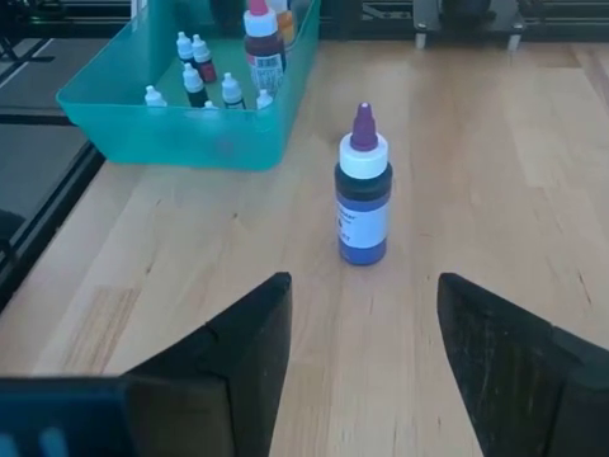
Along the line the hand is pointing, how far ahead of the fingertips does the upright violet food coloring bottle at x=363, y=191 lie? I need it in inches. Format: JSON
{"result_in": 5.5}

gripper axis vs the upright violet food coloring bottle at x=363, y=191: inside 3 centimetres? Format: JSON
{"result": true}

